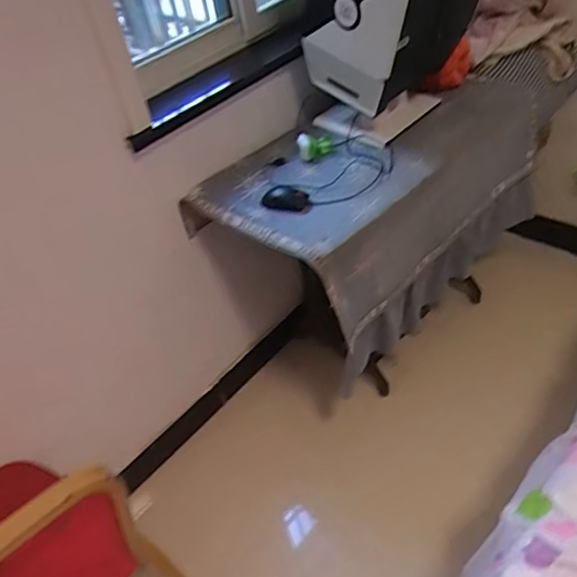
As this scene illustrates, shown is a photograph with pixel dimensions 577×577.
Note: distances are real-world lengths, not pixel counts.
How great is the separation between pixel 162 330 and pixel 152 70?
687 millimetres

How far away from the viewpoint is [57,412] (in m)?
1.497

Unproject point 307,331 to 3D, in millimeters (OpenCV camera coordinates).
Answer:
(68, 151, 1914)

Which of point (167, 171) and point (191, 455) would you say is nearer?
point (167, 171)

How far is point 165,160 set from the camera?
124.9 centimetres

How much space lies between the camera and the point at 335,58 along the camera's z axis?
128.2 centimetres

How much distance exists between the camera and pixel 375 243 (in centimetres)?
121.4

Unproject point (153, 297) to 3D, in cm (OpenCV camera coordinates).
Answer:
(-36.3, 2.4, 147.9)

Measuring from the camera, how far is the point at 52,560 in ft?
2.482

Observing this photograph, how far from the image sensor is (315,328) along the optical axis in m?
1.905

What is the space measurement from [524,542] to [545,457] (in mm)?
250

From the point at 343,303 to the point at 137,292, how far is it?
563 millimetres

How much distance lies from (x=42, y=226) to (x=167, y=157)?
0.311 m

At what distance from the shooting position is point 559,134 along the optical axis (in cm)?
183.6

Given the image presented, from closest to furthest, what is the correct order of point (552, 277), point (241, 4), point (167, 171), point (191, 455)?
1. point (167, 171)
2. point (241, 4)
3. point (191, 455)
4. point (552, 277)

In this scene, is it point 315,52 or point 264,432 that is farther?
point 264,432

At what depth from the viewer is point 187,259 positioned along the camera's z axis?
57.53 inches

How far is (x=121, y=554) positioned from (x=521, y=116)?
4.627 ft

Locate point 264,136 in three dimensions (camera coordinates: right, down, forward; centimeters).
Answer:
(-6.1, -39.1, 143.6)

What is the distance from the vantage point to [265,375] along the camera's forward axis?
181.7 cm

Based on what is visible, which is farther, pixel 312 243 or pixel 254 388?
pixel 254 388

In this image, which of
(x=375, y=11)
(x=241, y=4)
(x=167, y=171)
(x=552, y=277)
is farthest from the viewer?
(x=552, y=277)

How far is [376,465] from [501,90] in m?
1.208
